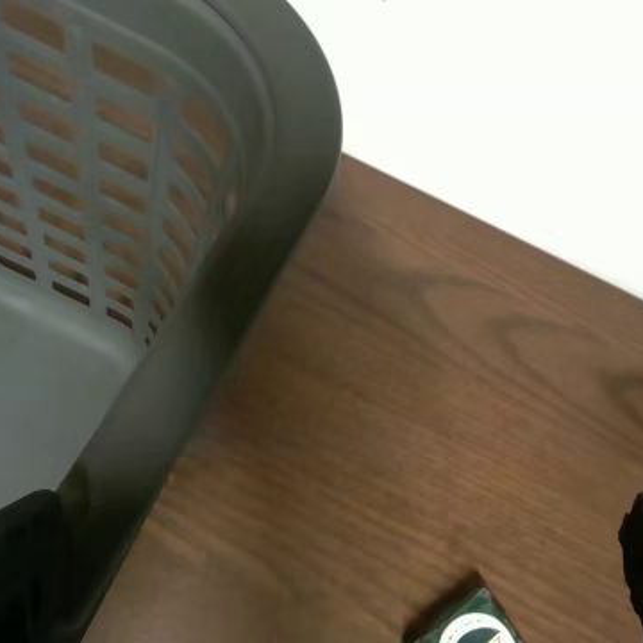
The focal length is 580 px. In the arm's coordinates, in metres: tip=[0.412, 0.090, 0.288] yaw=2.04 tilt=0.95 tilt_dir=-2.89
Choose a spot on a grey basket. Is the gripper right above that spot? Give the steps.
Grey basket: pixel (50, 161)
Spot straight below the gripper: (193, 587)
Error right in the image ≈ -0.095 m
Error up in the image ≈ 0.168 m
Image right, in the arm's axes = (cos(yaw), sin(yaw)) = (cos(2.04), sin(2.04)) = (-0.452, 0.892)
Image up, in the arm's axes = (-sin(yaw), cos(yaw)) = (-0.892, -0.452)
Move = error right × image right + error up × image up = -0.095 × (-0.452, 0.892) + 0.168 × (-0.892, -0.452) = (-0.107, -0.161) m
Target = tip + move = (0.412, 0.090) + (-0.107, -0.161) = (0.305, -0.071) m
Distance to move = √((-0.107)² + (-0.161)²) = 0.193 m
Lined up (within 0.02 m)? 0.193 ≥ 0.02, so no
